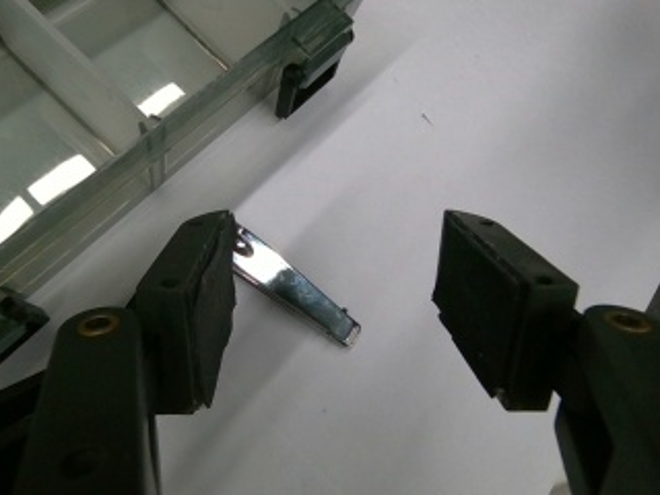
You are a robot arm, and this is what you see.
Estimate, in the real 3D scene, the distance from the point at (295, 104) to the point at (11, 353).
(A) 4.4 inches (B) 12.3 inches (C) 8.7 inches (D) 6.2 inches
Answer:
A
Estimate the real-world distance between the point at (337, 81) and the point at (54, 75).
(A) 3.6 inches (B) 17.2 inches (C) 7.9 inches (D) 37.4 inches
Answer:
A
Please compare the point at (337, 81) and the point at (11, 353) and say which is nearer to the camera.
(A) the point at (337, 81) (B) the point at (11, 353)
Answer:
B
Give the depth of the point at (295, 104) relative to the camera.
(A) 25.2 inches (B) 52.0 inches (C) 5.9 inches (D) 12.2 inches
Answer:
C
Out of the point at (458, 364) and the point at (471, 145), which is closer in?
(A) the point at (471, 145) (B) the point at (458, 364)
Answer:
B
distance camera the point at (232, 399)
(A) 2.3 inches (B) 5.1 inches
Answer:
B
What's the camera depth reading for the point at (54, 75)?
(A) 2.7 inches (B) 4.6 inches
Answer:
B
